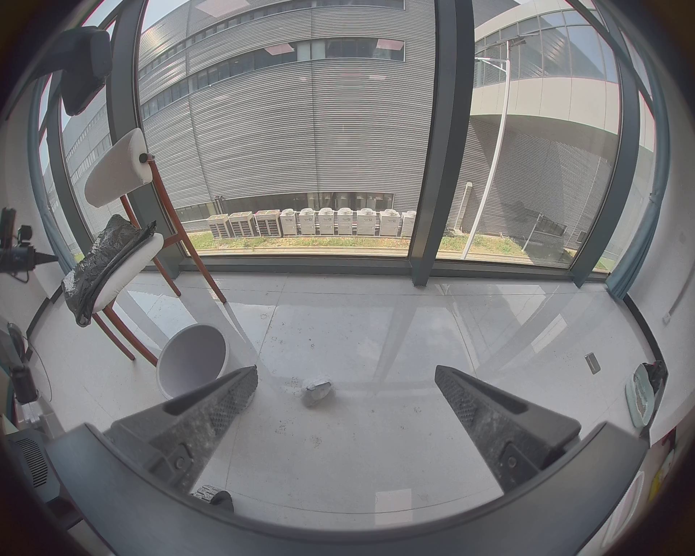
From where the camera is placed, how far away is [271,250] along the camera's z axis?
99.8 centimetres

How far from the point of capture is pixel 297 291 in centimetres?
87.8

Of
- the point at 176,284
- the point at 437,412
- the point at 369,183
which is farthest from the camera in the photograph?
the point at 176,284

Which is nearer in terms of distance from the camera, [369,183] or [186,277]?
[369,183]

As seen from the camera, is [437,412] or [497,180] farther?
[497,180]

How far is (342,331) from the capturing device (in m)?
0.716

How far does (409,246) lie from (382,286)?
0.850 feet

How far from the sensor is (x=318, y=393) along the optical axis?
0.486m

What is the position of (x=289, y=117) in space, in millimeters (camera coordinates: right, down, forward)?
(-224, -640, 587)

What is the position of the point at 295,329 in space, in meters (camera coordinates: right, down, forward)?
(-0.203, 0.200, 0.719)

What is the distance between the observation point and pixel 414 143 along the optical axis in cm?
63.2

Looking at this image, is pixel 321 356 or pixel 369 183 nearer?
pixel 321 356

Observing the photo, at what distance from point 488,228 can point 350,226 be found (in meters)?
0.745

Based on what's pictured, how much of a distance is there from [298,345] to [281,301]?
247 millimetres

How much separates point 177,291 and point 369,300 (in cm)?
103.0

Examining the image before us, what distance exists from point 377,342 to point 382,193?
0.624 m

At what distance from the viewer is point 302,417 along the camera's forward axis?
1.574 ft

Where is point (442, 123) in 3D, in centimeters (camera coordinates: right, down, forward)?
(33.8, -54.3, 49.4)

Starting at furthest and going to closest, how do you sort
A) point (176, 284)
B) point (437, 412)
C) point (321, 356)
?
1. point (176, 284)
2. point (321, 356)
3. point (437, 412)

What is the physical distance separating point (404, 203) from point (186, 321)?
1166 mm

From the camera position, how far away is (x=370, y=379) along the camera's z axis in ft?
1.879

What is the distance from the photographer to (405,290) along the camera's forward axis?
88.2 cm

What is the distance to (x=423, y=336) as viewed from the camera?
2.269 feet
